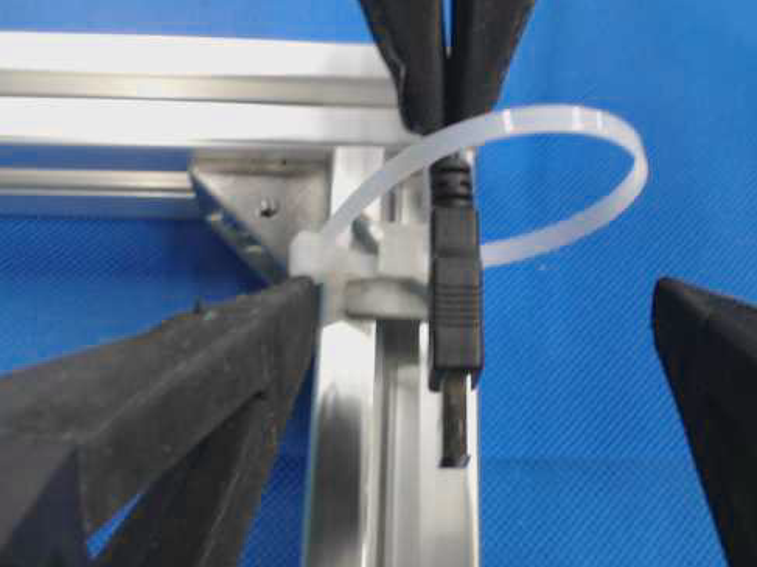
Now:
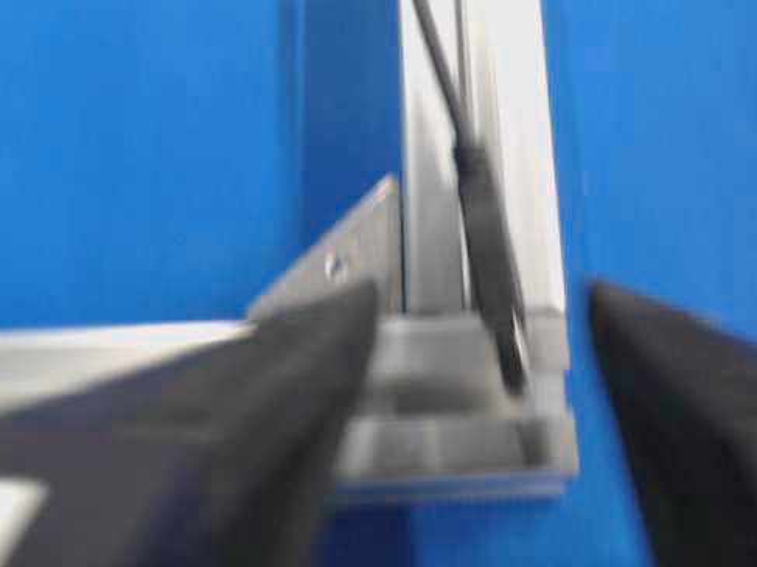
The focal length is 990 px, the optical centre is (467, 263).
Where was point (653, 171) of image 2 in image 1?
out of view
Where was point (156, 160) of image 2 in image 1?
out of view
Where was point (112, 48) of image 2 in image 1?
out of view
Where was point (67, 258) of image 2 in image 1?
out of view
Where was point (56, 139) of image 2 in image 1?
out of view
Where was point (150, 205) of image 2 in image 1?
out of view
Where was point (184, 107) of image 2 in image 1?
out of view
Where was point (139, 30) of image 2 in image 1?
out of view
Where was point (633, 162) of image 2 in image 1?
out of view
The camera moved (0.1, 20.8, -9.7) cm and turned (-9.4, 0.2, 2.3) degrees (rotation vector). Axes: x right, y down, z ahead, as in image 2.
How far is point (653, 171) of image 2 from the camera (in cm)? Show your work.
Match in image 1: out of view, so can't triangulate
Estimated depth ≈ 23.2 cm
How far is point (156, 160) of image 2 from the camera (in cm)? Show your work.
Match in image 1: out of view, so can't triangulate
Estimated depth ≈ 22.6 cm
